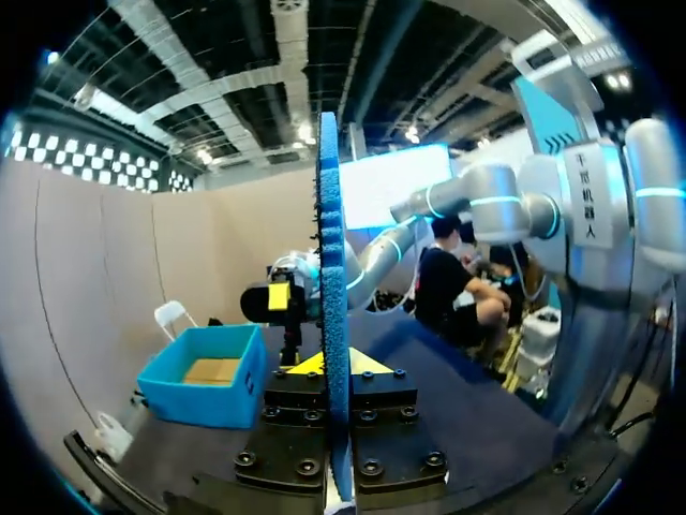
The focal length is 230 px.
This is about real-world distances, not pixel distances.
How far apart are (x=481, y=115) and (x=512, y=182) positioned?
677.3cm

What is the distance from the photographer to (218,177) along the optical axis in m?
6.375

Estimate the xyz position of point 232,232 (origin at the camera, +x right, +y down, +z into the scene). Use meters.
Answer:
(-1.279, -0.359, 2.438)

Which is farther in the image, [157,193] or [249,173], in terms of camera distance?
[249,173]

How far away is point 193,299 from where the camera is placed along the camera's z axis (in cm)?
219.7

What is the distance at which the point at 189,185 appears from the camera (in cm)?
597.6

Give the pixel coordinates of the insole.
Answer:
(329, 300)

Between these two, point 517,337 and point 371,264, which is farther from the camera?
point 517,337

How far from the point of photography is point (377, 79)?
363.7 centimetres

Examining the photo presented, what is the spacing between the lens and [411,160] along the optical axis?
66.89 inches

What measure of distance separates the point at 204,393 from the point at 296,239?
2103 millimetres

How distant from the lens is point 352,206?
6.966 ft

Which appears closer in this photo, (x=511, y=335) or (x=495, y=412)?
(x=495, y=412)

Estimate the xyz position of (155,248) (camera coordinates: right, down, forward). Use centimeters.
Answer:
(-196.7, -15.4, 182.0)

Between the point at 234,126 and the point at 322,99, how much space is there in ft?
7.568

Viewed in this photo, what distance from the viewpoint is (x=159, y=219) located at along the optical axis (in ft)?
6.035

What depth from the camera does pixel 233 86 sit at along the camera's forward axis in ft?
10.071

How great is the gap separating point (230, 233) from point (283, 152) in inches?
186.94
